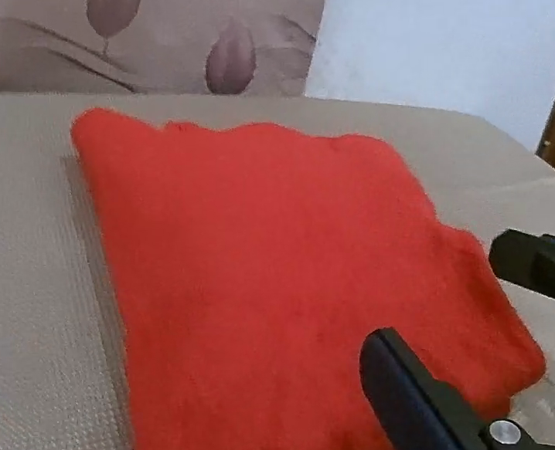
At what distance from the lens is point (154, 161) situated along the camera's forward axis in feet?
0.86

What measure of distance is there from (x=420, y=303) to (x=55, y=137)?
0.977 ft

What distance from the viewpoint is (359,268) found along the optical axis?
233mm

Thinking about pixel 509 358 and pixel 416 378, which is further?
pixel 509 358

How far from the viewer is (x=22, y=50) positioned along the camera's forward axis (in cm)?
37.7

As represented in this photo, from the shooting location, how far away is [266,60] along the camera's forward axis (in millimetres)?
511

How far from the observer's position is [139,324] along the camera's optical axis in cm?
18.6

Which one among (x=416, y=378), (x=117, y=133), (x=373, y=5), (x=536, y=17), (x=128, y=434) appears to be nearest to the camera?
(x=416, y=378)

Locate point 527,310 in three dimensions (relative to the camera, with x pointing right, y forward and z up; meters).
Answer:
(0.185, 0.308, -0.063)

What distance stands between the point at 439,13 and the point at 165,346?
22.50 inches

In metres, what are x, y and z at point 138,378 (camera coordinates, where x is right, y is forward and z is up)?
(-0.050, 0.166, -0.059)

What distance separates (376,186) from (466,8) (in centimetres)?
44.4

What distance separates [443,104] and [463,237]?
18.09 inches

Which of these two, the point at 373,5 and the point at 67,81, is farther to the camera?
the point at 373,5

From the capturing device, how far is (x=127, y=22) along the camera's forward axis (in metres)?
0.41

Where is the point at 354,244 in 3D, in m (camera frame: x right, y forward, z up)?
(0.040, 0.246, -0.010)

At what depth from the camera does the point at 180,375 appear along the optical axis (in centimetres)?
16.5

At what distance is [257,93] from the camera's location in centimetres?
53.2

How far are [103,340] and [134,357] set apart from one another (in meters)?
0.04

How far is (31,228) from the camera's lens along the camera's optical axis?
0.834 feet

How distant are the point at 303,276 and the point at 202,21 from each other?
1.098 ft

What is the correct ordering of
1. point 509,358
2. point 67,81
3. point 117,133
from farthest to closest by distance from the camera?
point 67,81
point 117,133
point 509,358

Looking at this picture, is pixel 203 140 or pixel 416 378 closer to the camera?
pixel 416 378
